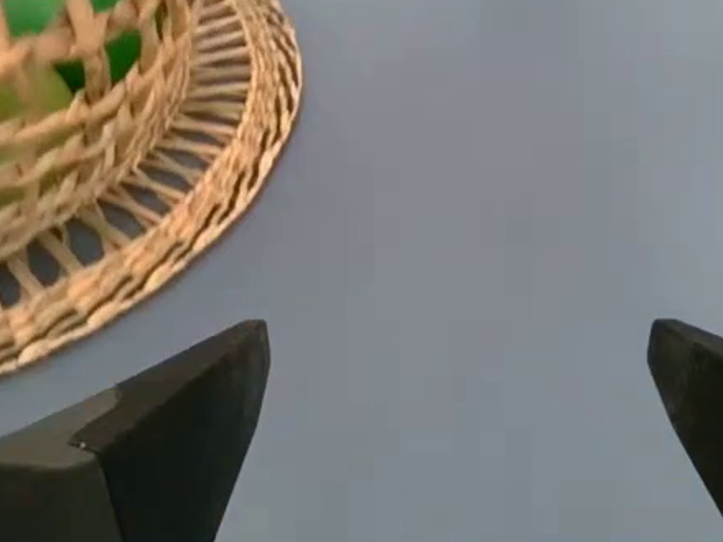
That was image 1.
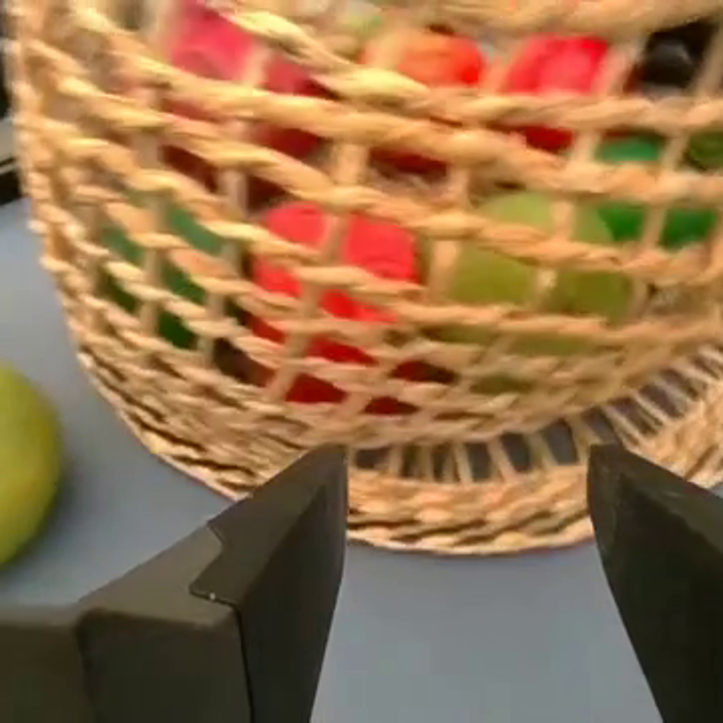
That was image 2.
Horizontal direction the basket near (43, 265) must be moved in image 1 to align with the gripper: right.
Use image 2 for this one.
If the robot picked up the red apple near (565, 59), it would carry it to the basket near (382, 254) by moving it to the left in the frame.
